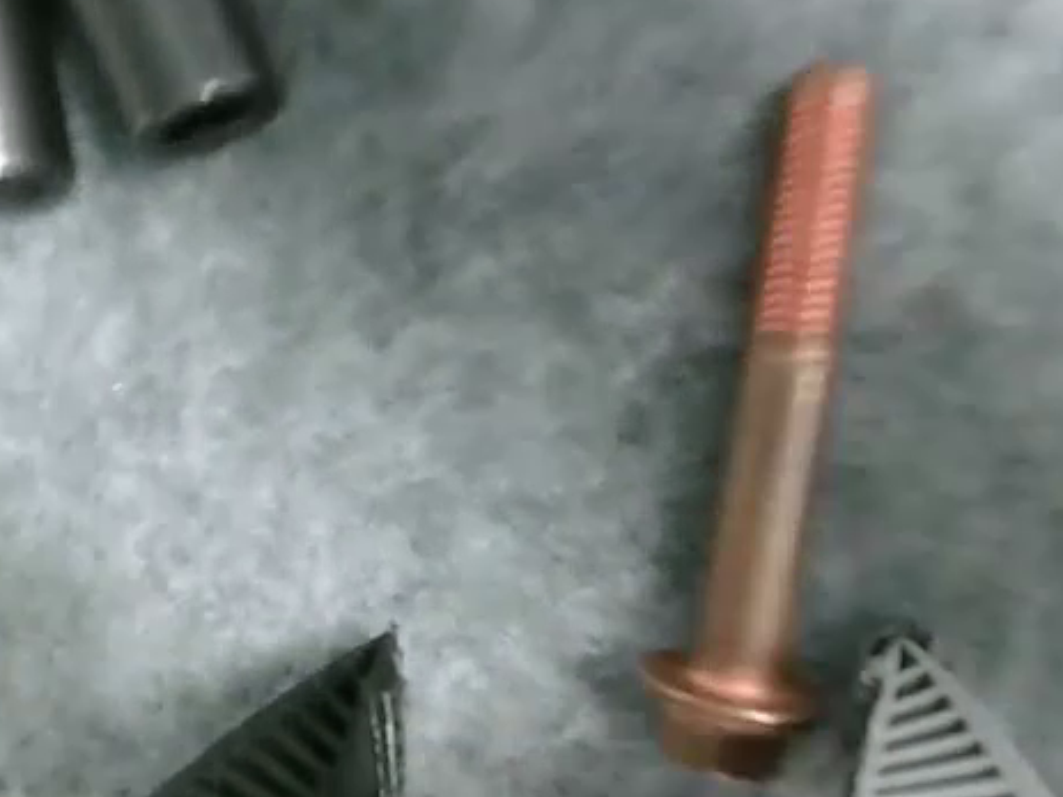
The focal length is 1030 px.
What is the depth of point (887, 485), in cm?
11.9
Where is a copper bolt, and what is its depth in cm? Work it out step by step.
Location: (772, 423)
Endpoints: (719, 770), (789, 92)
Size in the image = sqrt((789 - 719)^2 + (770 - 92)^2) = 682 px
Actual size: about 7.5 cm
Depth = focal length * actual size / size in the image = 1030 * 7.5 / 682 = 11.3 cm
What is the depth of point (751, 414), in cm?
11.4
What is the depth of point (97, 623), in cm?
14.6
